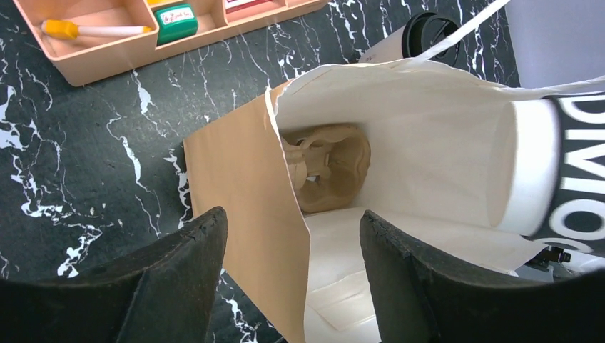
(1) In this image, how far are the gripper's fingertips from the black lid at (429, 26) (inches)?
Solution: 12.8 inches
